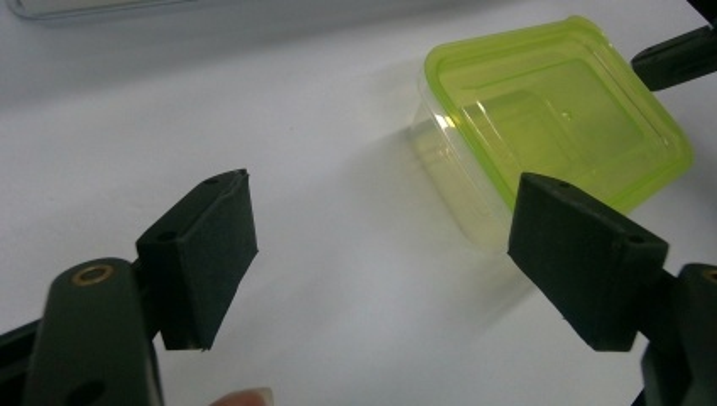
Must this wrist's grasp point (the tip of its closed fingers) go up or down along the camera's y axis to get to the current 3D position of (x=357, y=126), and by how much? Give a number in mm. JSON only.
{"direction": "up", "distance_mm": 38}

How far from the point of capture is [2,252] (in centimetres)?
13.0

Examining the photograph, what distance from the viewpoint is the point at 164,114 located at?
17.2cm

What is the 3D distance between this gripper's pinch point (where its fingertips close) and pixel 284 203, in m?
0.075

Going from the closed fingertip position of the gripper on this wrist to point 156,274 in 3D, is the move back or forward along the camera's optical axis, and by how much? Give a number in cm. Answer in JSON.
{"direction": "back", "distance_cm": 3.8}

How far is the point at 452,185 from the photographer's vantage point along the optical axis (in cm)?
20.8

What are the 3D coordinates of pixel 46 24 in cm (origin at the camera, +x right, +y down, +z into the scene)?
(-14.6, -8.4, 17.1)

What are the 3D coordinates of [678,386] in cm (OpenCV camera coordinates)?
(5.5, 3.2, 6.3)

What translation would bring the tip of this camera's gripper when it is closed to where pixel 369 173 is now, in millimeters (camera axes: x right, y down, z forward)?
(1, -11, 86)

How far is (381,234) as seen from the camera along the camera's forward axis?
0.181m

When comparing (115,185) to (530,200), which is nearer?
(530,200)

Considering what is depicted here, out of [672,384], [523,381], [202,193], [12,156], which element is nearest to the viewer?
[672,384]

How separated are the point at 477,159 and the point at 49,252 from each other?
0.173 metres

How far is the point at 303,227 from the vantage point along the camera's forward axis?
170 millimetres

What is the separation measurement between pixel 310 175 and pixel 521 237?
0.357 ft

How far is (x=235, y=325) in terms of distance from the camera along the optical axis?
0.144 m

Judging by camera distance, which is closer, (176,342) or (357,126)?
(176,342)

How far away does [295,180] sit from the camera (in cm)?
17.9

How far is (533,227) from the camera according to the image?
9.7 cm

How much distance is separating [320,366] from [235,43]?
0.564 feet

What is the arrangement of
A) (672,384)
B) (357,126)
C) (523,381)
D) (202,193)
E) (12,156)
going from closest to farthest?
(672,384)
(202,193)
(12,156)
(523,381)
(357,126)

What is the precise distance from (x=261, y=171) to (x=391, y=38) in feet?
0.446

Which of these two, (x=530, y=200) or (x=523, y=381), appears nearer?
(x=530, y=200)

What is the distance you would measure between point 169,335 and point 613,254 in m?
0.092

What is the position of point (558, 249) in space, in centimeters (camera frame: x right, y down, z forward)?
(4.9, 1.1, 8.9)

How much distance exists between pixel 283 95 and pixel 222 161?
0.052 m

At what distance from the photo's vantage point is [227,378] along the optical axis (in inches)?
5.35
